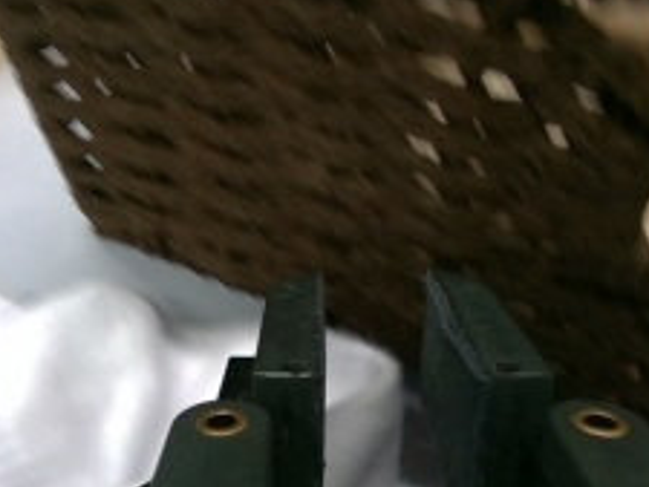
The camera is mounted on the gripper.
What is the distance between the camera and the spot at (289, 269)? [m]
around 0.164 m
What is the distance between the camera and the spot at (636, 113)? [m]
around 0.089 m
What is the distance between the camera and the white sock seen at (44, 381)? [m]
around 0.143 m
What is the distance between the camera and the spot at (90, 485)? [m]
around 0.124 m
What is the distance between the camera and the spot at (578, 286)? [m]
around 0.122 m
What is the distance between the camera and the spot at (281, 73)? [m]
around 0.120 m
